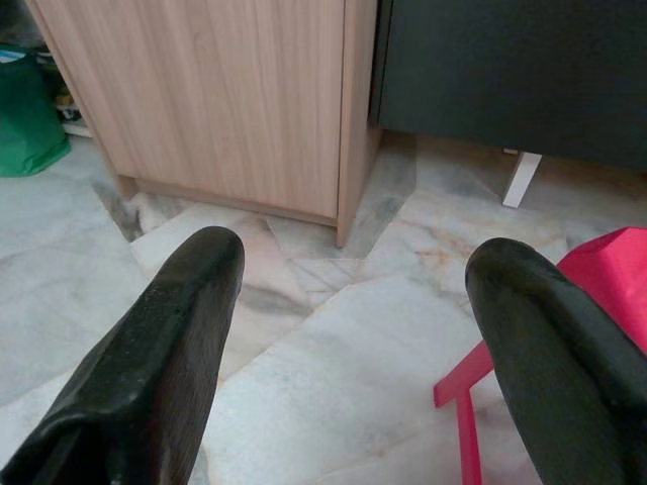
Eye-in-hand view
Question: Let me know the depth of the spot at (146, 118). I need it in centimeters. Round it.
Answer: Depth: 80 cm.

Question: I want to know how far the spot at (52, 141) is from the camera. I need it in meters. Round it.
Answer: Close to 1.10 m.

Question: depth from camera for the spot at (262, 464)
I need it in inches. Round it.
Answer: Around 24 in.

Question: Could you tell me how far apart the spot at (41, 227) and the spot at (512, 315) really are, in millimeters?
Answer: Approximately 1109 mm.

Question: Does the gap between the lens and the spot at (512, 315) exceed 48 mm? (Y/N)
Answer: Y

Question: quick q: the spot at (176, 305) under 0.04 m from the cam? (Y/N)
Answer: N

